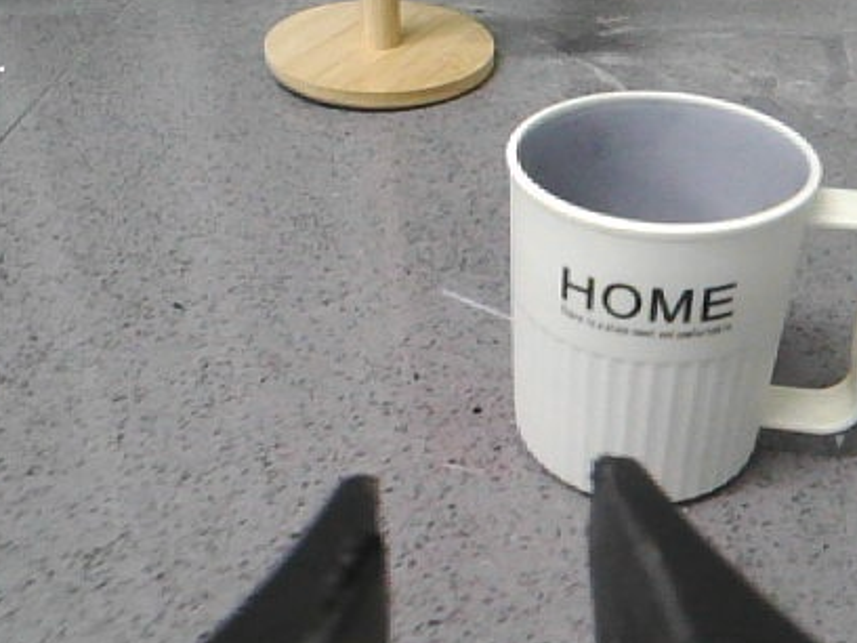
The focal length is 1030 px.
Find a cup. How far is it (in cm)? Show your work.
Location: (660, 209)
Edges: (702, 97), (713, 487)
Size in the image = √((713 − 702)² + (487 − 97)²) = 390 px
Actual size ≈ 11.5 cm
Distance from the camera = focal length × actual size ÷ size in the image = 1030 × 11.5 ÷ 390 = 30.4 cm
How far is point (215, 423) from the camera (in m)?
0.333
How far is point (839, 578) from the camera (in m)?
0.282
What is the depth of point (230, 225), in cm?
43.4
